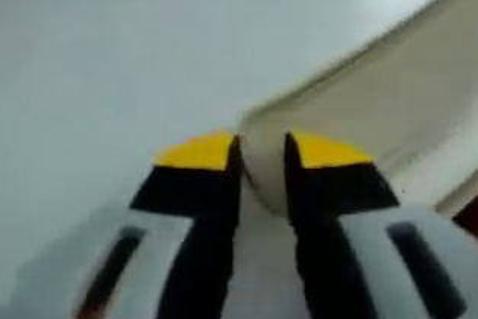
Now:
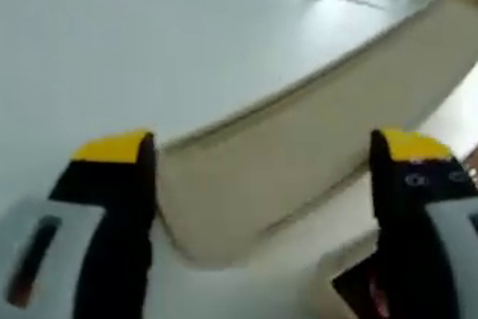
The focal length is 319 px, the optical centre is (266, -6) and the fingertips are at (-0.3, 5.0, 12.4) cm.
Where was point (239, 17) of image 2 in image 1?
out of view
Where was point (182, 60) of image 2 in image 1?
[255, 39]
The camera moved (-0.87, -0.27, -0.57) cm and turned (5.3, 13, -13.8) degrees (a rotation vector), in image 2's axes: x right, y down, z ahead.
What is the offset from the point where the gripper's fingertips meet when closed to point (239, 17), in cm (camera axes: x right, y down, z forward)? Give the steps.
Match in image 1: out of view, so can't triangulate
Estimated depth ≈ 28.8 cm
Right of the camera = (x - centre x) × depth / focal length = (239 - 266) × 28.8 / 319 = -2.4 cm
Down from the camera = (y - centre y) × depth / focal length = (17 - (-6)) × 28.8 / 319 = 2.1 cm
From the fingertips = (right, down, depth) - fingertips = (-2.4, 2.1, 28.8) - (-0.3, 5.0, 12.4) = (-2.1, -2.9, 16.4) cm
Between the fingers? no
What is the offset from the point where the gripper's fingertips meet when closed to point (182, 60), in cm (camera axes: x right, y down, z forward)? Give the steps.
Match in image 1: (255, 39)
Lens distortion: too large to triangulate
Estimated depth ≈ 19.5 cm
Right of the camera ≈ -5.3 cm
Down from the camera ≈ 4.2 cm
From the fingertips = (right, down, depth) - fingertips = (-5.3, 4.2, 19.5) - (-0.3, 5.0, 12.4) = (-5.0, -0.8, 7.1) cm
Between the fingers? no
